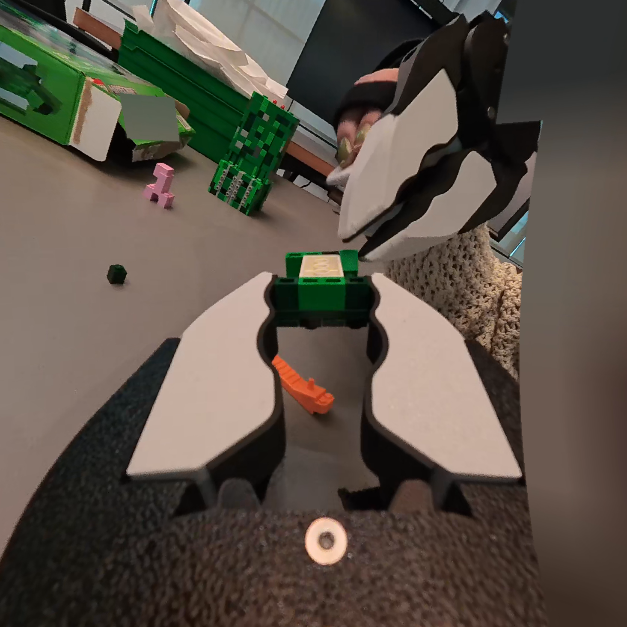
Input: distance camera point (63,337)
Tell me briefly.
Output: In this image, the depth of point (63,337) is roughly 17.7 centimetres.
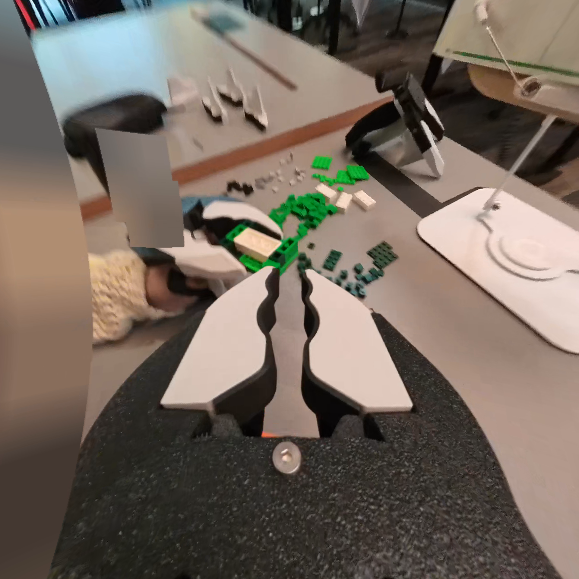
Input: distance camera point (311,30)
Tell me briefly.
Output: In this image, the depth of point (311,30) is roughly 295.2 centimetres.
